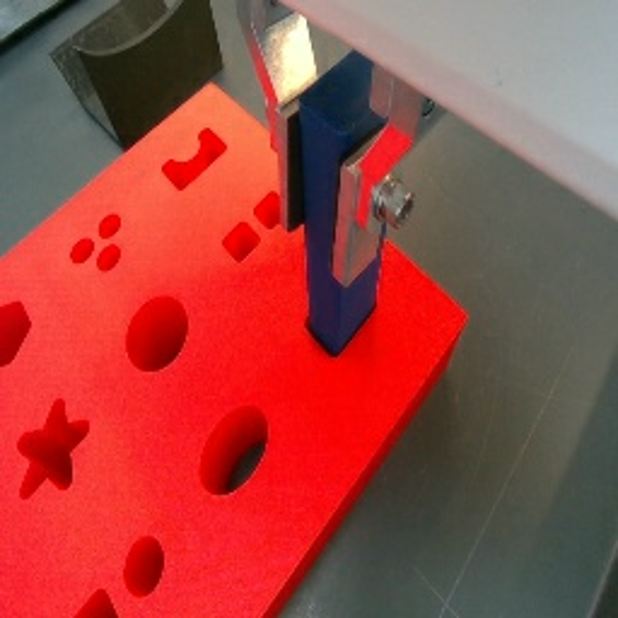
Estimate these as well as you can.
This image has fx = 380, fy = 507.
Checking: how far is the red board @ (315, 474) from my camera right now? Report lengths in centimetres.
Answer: Estimated at 17 cm.
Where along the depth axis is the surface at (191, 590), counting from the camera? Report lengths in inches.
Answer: Its depth is about 6 in.
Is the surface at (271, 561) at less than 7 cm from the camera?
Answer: No.
